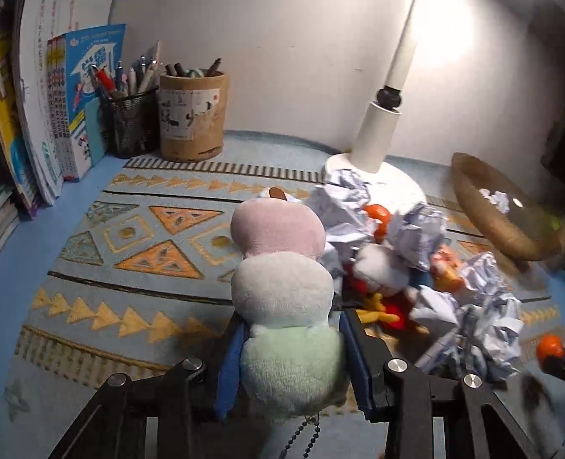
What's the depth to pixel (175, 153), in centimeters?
33 centimeters
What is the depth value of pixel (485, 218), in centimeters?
29 centimeters
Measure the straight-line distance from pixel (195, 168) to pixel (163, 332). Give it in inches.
9 inches
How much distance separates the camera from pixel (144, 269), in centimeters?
20 centimeters
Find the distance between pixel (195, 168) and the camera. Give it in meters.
0.33 meters
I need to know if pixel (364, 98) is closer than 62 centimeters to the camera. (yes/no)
yes
